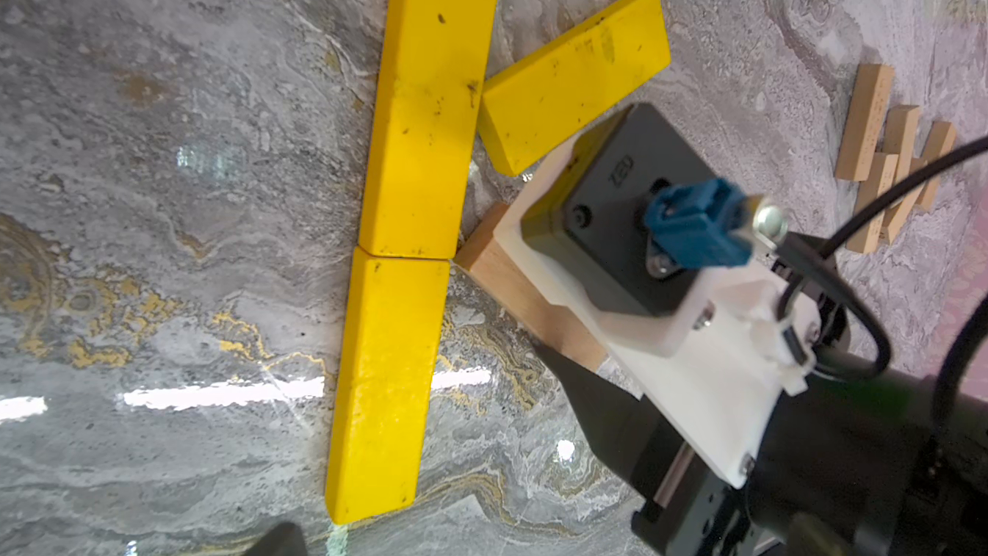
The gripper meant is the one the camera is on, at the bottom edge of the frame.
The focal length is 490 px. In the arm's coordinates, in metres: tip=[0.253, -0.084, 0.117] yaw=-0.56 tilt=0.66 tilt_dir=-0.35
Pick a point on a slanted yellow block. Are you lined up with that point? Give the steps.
Slanted yellow block: at (399, 286)
Where the gripper would land if lowered straight down: (379, 347)
Error right in the image ≈ 0.009 m
Error up in the image ≈ 0.020 m
Image right, in the arm's axes = (cos(yaw), sin(yaw)) = (cos(-0.56), sin(-0.56)) = (0.847, -0.531)
Image up, in the arm's axes = (-sin(yaw), cos(yaw)) = (0.531, 0.847)
Move = error right × image right + error up × image up = 0.009 × (0.847, -0.531) + 0.020 × (0.531, 0.847) = (0.018, 0.012) m
New position = tip + move = (0.253, -0.084) + (0.018, 0.012) = (0.271, -0.072) m
Length of the move = √(0.018² + 0.012²) = 0.022 m
Lined up (within 0.02 m)? 0.022 ≥ 0.02, so no
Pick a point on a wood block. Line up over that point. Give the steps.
Wood block: at (873, 75)
Where the gripper would land if lowered straight down: (379, 347)
Error right in the image ≈ 0.353 m
Error up in the image ≈ 0.079 m
Image right, in the arm's axes = (cos(yaw), sin(yaw)) = (cos(-0.56), sin(-0.56)) = (0.847, -0.531)
Image up, in the arm's axes = (-sin(yaw), cos(yaw)) = (0.531, 0.847)
Move = error right × image right + error up × image up = 0.353 × (0.847, -0.531) + 0.079 × (0.531, 0.847) = (0.341, -0.121) m
New position = tip + move = (0.253, -0.084) + (0.341, -0.121) = (0.594, -0.205) m
Length of the move = √(0.341² + (-0.121)²) = 0.362 m
Already lined up (within 0.02 m)? 0.362 ≥ 0.02, so no
